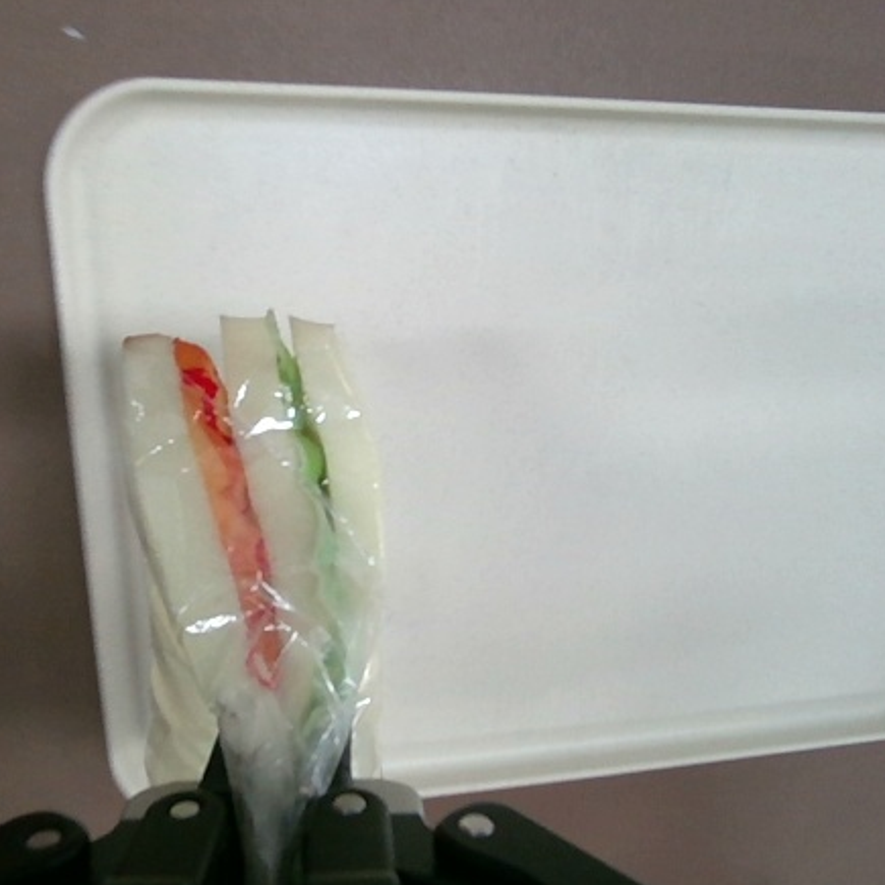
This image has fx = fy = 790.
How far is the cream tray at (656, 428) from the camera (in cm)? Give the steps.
Real size ≈ 27.5 cm
Opposite edges: (543, 98), (543, 782)
Size in the image = 782 − 98 = 684 px
Distance from the camera = focal length × real size / size in the image = 790 × 27.5 / 684 = 31.8 cm
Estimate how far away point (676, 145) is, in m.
0.283
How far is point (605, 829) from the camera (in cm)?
36.9
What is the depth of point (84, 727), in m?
0.306
